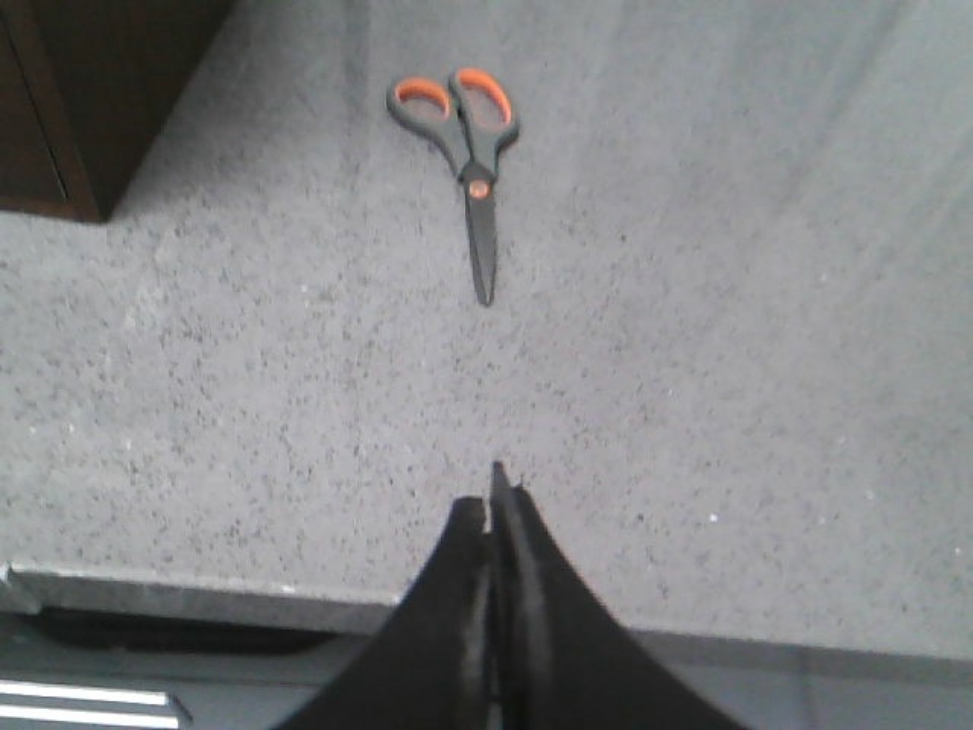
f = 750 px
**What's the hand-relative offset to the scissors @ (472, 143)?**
0.4 in left, 1.1 in up, 13.9 in forward

